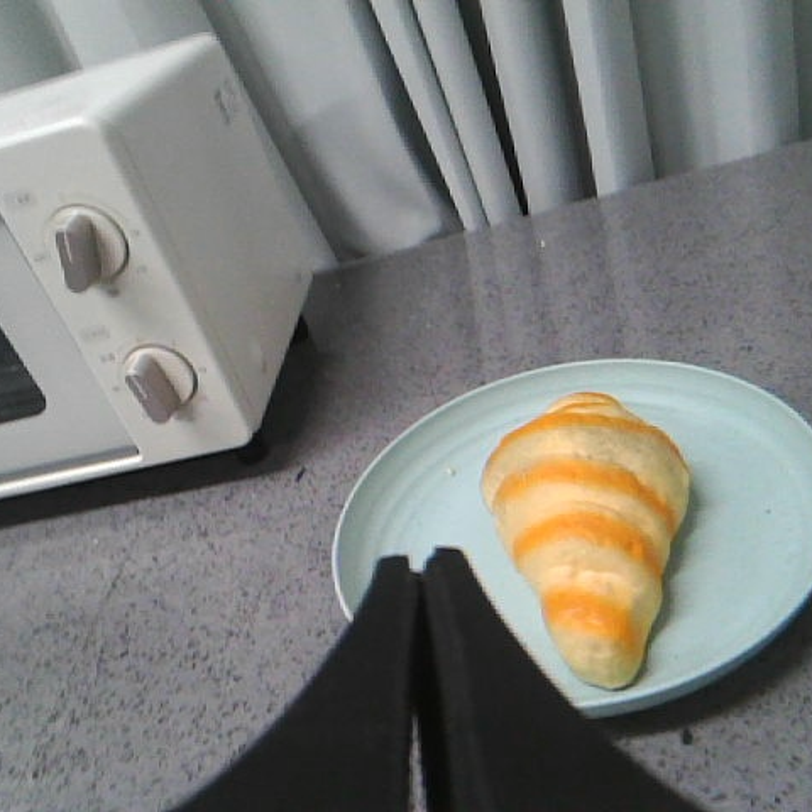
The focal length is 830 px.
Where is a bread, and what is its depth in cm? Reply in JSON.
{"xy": [586, 486], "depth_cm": 31.3}
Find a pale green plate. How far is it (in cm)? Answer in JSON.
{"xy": [751, 550], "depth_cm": 32.0}
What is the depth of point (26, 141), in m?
0.363
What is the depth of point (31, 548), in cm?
46.4
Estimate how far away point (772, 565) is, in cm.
31.0
